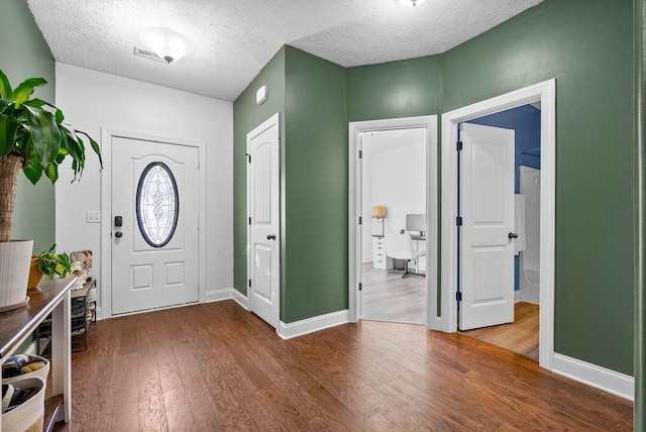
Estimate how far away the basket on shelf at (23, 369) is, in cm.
134.0
